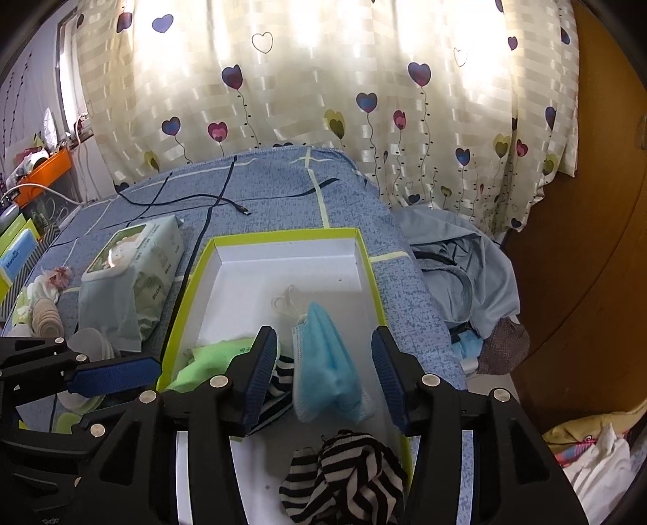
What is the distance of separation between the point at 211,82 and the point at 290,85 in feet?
0.603

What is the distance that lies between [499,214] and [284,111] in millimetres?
712

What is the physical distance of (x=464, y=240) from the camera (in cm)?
53.0

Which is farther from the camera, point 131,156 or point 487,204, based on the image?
point 487,204

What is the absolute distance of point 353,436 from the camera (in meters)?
0.110

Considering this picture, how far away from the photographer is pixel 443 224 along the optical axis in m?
0.550

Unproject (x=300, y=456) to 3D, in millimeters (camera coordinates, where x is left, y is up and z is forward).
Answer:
(12, -105, 112)

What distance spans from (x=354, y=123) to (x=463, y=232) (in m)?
0.355

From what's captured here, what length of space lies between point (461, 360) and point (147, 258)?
0.610 m

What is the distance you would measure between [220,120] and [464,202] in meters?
0.669

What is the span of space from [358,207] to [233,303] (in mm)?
201

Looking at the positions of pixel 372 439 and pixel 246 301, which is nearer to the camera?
pixel 372 439

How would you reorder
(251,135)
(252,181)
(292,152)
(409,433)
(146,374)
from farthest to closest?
(251,135)
(292,152)
(252,181)
(146,374)
(409,433)

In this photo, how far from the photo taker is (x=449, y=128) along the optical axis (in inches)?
18.83

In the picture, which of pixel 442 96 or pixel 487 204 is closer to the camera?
pixel 442 96

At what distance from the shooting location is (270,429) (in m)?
0.138

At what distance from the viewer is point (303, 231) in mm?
240

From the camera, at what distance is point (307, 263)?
0.250m

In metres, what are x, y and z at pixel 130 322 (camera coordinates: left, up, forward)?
(0.152, -0.041, 0.153)

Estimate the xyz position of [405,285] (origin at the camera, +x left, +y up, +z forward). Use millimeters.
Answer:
(-78, -13, 224)

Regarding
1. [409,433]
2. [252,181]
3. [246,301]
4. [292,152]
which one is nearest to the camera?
[409,433]

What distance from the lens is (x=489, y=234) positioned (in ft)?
2.360

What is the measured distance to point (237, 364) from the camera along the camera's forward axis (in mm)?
87
